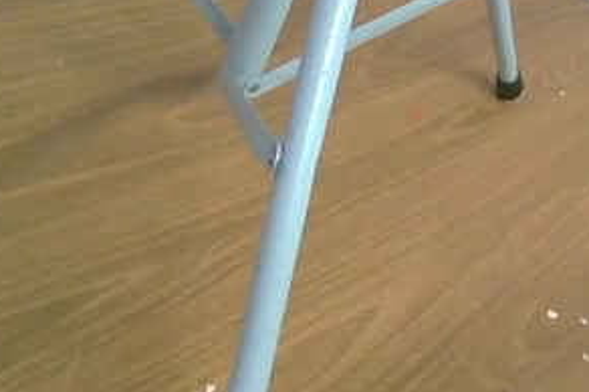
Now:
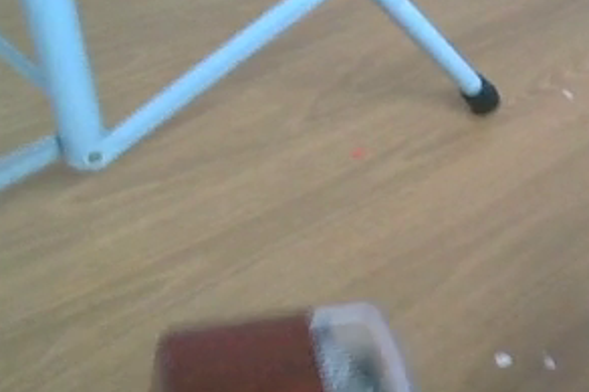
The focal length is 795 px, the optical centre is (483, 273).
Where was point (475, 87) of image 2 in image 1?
[512, 77]
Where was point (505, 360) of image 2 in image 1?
[554, 314]
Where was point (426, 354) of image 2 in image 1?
[499, 302]
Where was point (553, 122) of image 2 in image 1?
[556, 116]
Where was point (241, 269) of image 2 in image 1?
[345, 208]
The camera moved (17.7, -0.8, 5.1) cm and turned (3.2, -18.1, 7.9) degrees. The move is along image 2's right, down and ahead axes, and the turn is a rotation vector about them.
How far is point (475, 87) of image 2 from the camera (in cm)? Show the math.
In image 1: (512, 77)
Lens distortion: small
With the camera's turn undone = (512, 77) rotated by (-3.2, 18.1, -7.9) degrees = (746, 94)
Disparity in x = 746 − 475 = 271 px
Pixels from centre = 746 − 483 = 263 px
Depth = (focal length × move right − pixels from centre × move ahead) ÷ disparity = (795 × 17.7 − 263 × 5.1) ÷ 271 = (14071.5 − 1341.3) ÷ 271 = 12730.2 ÷ 271 = 47.0 cm
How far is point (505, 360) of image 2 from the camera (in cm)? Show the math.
In image 1: (554, 314)
Lens distortion: small
With the camera's turn undone = (554, 314) rotated by (-3.2, 18.1, -7.9) degrees = (833, 335)
Disparity in x = 833 − 505 = 328 px
Pixels from centre = 833 − 483 = 350 px
Depth = (focal length × move right − pixels from centre × move ahead) ÷ disparity = (795 × 17.7 − 350 × 5.1) ÷ 328 = (14071.5 − 1785) ÷ 328 = 12286.5 ÷ 328 = 37.5 cm
